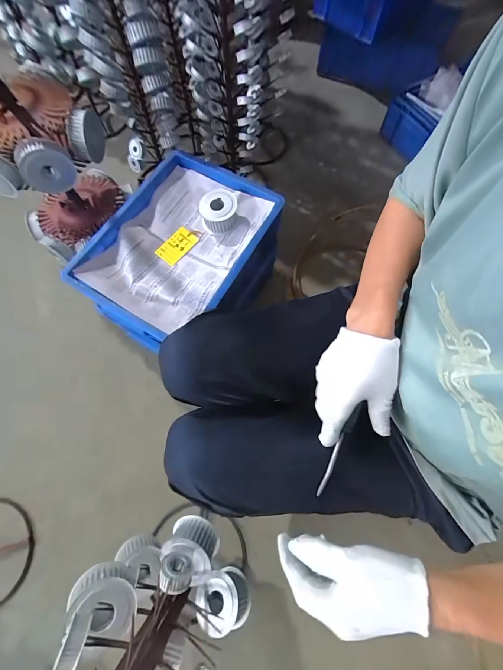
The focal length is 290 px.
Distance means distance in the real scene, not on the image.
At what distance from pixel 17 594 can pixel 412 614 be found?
78.6 centimetres

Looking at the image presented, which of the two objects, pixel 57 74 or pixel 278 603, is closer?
pixel 278 603

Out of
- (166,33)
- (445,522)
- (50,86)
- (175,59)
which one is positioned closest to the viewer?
(445,522)

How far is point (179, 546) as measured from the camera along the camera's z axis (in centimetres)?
45.6

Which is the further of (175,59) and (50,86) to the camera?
(175,59)

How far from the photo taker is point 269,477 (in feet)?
1.265

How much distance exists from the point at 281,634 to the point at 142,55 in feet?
4.075

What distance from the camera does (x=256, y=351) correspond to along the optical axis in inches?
16.13

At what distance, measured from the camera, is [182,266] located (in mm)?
627

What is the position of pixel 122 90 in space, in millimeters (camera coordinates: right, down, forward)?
(-307, -583, 688)

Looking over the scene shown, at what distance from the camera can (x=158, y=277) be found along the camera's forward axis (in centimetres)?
60.9

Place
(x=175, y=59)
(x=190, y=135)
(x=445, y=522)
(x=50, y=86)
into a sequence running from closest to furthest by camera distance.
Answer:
(x=445, y=522)
(x=50, y=86)
(x=175, y=59)
(x=190, y=135)

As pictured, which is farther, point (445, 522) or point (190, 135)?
point (190, 135)

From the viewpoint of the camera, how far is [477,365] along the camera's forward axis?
23.5 cm

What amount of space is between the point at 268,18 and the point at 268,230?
0.532 meters

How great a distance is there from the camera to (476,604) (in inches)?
9.16

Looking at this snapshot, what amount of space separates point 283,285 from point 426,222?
1.905 feet

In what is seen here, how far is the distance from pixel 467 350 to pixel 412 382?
8.3cm

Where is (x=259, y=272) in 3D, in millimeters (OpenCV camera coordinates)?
(21, -157, 718)

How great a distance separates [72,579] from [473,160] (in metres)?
0.964

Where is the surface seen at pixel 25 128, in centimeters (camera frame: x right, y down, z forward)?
(-41.7, -38.1, 53.2)

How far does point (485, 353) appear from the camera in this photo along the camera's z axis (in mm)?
228

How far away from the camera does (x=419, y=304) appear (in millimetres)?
318
